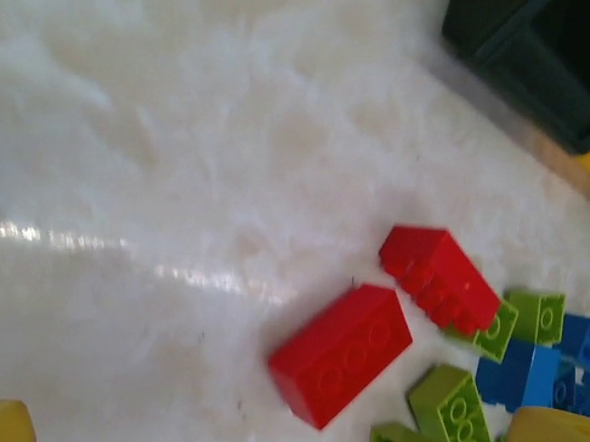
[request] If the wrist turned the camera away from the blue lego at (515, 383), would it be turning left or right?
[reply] Left
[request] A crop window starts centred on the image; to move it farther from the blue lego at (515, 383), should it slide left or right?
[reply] Left
